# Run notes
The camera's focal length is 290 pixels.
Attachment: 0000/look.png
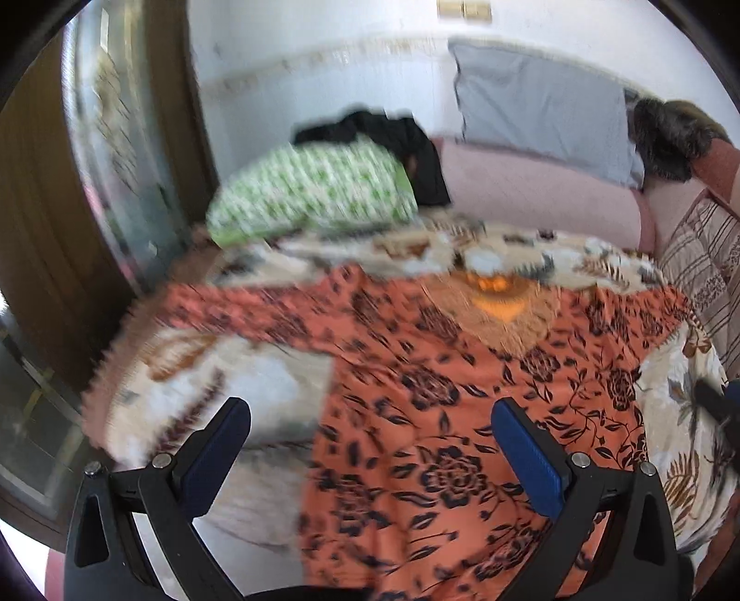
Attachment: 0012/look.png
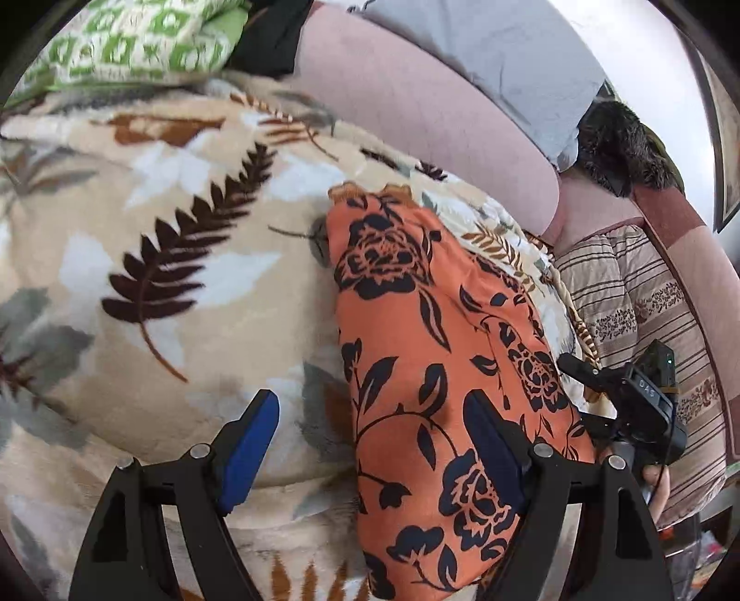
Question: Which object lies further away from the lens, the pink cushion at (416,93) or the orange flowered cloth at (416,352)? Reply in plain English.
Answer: The pink cushion, it's more distant.

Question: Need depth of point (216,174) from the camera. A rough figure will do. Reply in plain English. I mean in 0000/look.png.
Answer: 101 centimeters from the camera.

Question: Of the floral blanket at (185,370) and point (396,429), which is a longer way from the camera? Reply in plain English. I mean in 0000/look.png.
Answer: My answer is the floral blanket at (185,370).

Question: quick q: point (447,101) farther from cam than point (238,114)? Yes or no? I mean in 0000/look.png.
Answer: no

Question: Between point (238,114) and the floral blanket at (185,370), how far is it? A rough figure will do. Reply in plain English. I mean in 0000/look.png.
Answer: Roughly 109 centimeters in a straight line.

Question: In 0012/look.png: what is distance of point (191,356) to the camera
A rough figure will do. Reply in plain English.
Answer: Close to 13 centimeters.

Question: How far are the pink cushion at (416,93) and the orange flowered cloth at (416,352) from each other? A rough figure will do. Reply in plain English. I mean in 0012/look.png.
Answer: approx 42 centimeters

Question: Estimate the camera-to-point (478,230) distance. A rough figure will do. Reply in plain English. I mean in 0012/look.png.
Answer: Depth: 41 centimeters.

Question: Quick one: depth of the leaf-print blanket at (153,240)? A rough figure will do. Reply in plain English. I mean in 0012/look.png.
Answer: The depth is 14 centimeters.

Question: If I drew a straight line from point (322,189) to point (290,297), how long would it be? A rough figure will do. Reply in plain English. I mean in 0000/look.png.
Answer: Just about 26 centimeters.

